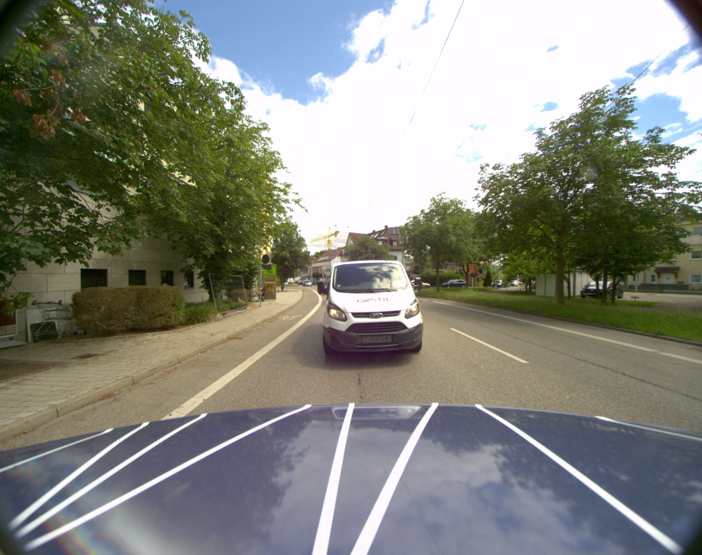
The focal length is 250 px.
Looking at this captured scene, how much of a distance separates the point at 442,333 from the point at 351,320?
4.17m

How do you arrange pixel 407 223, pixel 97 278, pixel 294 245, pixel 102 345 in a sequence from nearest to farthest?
1. pixel 102 345
2. pixel 97 278
3. pixel 407 223
4. pixel 294 245

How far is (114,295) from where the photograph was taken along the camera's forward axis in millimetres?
7039

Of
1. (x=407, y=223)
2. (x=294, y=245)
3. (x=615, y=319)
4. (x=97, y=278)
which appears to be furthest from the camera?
(x=294, y=245)

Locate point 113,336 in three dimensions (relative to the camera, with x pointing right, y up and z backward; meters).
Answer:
(-6.80, -1.61, -7.02)

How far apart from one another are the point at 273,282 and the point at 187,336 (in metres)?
12.8

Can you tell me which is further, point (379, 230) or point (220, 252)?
point (379, 230)

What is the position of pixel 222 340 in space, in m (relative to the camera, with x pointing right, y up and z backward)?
(-3.86, -1.78, -7.33)

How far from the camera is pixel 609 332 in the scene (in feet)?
24.7

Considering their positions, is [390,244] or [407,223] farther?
[390,244]

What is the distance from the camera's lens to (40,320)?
22.0 feet

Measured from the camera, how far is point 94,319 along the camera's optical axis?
271 inches

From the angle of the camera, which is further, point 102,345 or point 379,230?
point 379,230

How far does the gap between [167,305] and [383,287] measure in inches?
269

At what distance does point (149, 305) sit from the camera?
24.8 ft

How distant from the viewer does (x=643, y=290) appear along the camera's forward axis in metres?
27.7

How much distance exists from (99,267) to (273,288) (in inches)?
492

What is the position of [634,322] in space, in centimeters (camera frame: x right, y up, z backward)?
(873, -130, -762)

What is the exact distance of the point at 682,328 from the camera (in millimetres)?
6850

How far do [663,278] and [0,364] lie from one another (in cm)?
5393

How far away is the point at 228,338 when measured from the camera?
7473 millimetres

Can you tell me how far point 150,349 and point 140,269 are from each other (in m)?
5.03

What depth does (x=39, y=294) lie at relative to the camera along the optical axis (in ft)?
22.1
